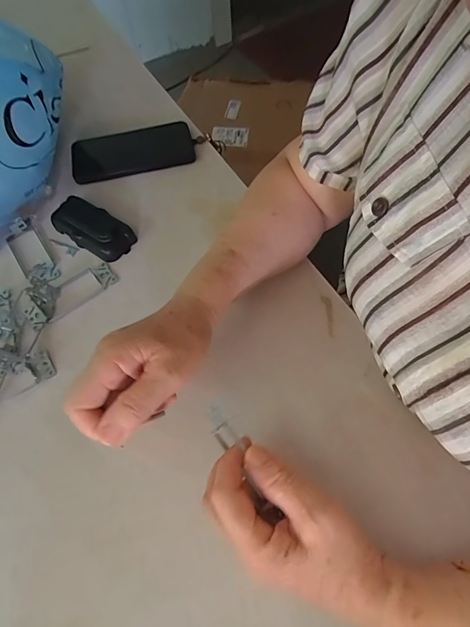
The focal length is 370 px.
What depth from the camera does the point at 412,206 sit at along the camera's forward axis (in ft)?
0.789

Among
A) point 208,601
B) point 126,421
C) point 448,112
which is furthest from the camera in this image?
point 208,601

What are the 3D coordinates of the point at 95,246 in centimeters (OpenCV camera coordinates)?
(-16.5, -7.9, 43.7)

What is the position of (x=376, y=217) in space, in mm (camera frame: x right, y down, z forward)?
(102, -69, 267)

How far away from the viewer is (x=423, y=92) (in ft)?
0.748

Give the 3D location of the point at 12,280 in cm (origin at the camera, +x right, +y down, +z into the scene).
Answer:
(-26.5, -3.9, 44.0)

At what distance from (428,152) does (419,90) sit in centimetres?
4.2

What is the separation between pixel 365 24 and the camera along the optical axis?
258 mm

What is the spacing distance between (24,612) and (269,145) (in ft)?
3.622

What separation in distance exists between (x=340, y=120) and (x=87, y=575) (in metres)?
0.432

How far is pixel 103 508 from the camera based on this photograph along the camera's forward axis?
0.326 m

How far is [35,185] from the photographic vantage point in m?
0.466

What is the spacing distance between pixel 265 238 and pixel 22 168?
299 mm

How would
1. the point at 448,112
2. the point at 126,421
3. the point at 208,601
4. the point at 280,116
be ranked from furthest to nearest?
the point at 280,116 > the point at 208,601 > the point at 126,421 > the point at 448,112

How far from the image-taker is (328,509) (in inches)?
9.51

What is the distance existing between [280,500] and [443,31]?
0.305 metres

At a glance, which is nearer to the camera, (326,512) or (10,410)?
(326,512)

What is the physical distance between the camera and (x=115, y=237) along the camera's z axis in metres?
0.438

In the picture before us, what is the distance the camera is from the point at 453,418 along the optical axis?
9.14 inches

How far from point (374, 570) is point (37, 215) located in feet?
1.687

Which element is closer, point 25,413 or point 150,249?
point 25,413

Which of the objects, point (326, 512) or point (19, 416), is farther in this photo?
point (19, 416)

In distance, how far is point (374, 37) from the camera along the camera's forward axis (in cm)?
25.7
